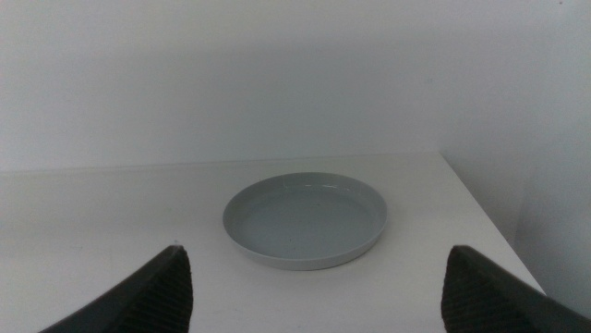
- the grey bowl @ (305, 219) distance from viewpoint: 49.0cm
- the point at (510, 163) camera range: 66.2cm
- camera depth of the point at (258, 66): 59.8cm
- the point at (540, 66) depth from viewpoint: 59.5cm
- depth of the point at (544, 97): 60.9cm
